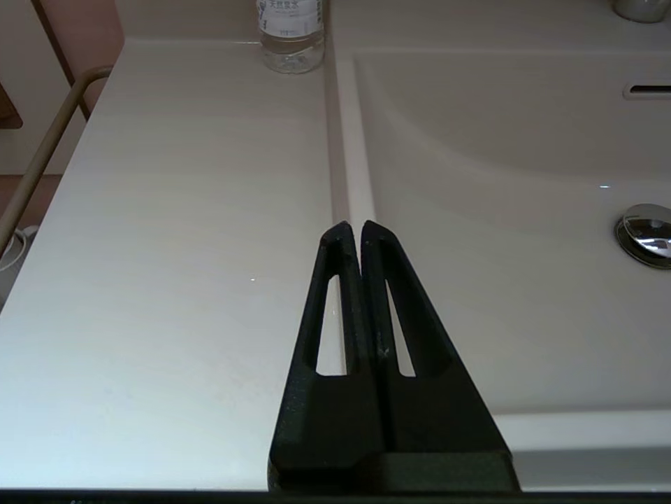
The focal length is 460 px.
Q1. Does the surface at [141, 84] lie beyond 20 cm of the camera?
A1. yes

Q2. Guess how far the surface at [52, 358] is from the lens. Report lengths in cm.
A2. ~26 cm

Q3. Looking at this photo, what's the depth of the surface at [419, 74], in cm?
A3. ~43 cm

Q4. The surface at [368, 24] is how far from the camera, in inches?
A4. ~18 in

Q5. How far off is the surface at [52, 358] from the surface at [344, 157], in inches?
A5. ~9 in

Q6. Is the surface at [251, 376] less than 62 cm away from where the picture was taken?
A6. yes

